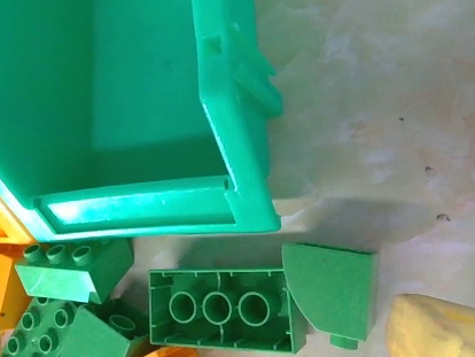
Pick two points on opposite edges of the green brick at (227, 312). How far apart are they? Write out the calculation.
True size ≈ 3.1 cm
Edge pixels: (227, 270), (227, 348)
Size in pixels = 348 − 270 = 78 px
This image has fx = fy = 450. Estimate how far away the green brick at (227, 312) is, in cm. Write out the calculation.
Depth = focal length × true size ÷ size in pixels = 450 × 3.1 ÷ 78 = 17.9 cm
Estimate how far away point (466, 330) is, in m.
0.072
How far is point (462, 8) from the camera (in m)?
0.179
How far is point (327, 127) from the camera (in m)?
0.197
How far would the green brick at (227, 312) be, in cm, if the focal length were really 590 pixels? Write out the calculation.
Depth = focal length × true size ÷ size in pixels = 590 × 3.1 ÷ 78 = 23.4 cm
